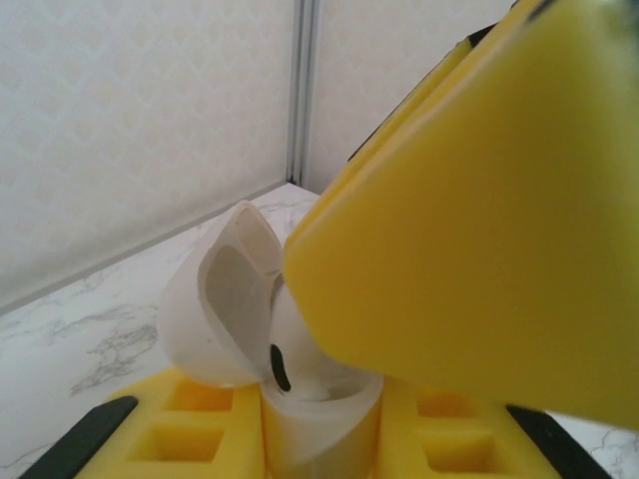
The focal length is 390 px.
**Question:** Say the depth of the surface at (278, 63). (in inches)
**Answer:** The surface at (278, 63) appears at a camera distance of 29.6 in.

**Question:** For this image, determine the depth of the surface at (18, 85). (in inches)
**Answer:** The surface at (18, 85) appears at a camera distance of 16.9 in.

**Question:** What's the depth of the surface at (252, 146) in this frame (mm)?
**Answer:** In camera coordinates, the surface at (252, 146) has a depth of 788 mm.

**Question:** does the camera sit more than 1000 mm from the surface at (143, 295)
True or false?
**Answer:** False

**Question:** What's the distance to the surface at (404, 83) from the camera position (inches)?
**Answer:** The camera is separated from the surface at (404, 83) by 27.4 in.

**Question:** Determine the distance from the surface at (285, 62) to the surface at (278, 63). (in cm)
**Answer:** The surface at (285, 62) and the surface at (278, 63) sit about 2.1 cm from each other.

